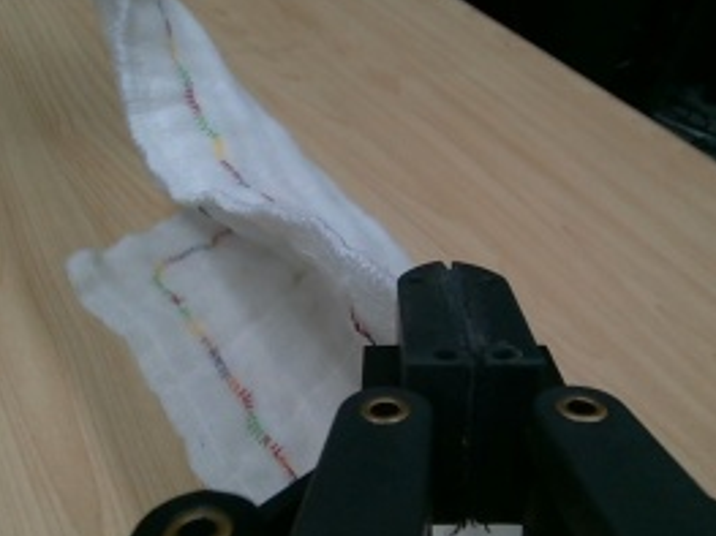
The estimated depth of the cloth at (232, 281) from the camera is 30.3 cm.
The distance separating the spot at pixel (349, 39) and the cloth at (232, 281) is roughly 29.7 cm.
Relative to the camera, the spot at pixel (349, 39) sits at a depth of 51.2 cm.
The segment joining the spot at pixel (641, 148) and the spot at pixel (208, 482) has a length of 39.7 cm.
The spot at pixel (83, 151) lies at roughly 36.3 cm from the camera.
The range from the camera to the spot at pixel (53, 338) is 26.9 cm.
